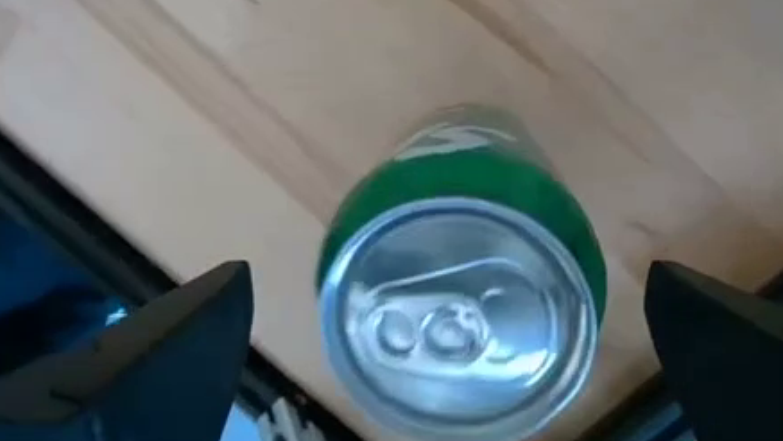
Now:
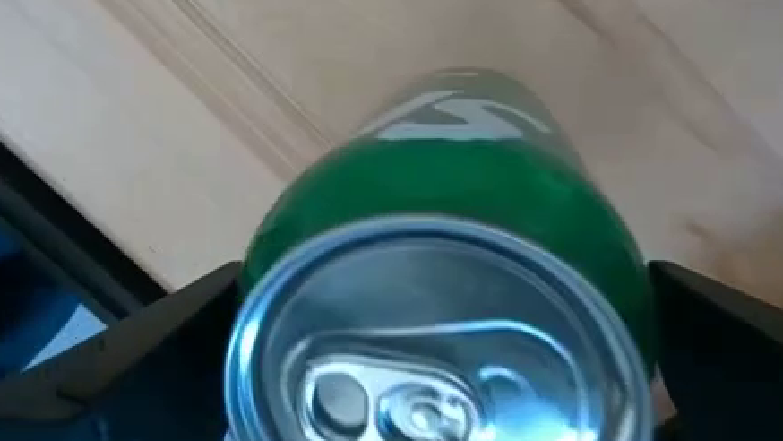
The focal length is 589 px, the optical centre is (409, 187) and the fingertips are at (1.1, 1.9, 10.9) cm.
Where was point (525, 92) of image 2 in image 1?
[499, 117]
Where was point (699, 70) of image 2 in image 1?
[632, 99]
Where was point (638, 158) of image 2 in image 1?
[594, 172]
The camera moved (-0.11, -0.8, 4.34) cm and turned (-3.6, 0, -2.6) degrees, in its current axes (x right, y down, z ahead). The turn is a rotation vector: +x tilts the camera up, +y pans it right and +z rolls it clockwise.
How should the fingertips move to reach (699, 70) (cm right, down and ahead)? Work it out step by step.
Same point in image 1: (632, 99)
Lens distortion: small
Without the rotation = (632, 99) rotated by (3.6, 0, 2.6) degrees = (639, 71)
Shift in x = 639 - 699 = -60 px
Pixels from centre = 639 - 409 = 230 px
Depth = (focal length * move right - pixels from centre * move ahead) / shift = (589 * (-0.11) - 230 * 4.34) / (-60) = (-64.79 - 998.2) / (-60) = -1062.99 / (-60) = 17.7 cm
Right of the camera = (x - centre x) * depth / focal length = (699 - 409) * 17.7 / 589 = 8.7 cm
Down from the camera = (y - centre y) * depth / focal length = (70 - 187) * 17.7 / 589 = -3.5 cm
Offset = (right, down, depth) - fingertips = (8.7, -3.5, 17.7) - (1.1, 1.9, 10.9) = (7.6, -5.4, 6.8) cm
Between the fingers? no
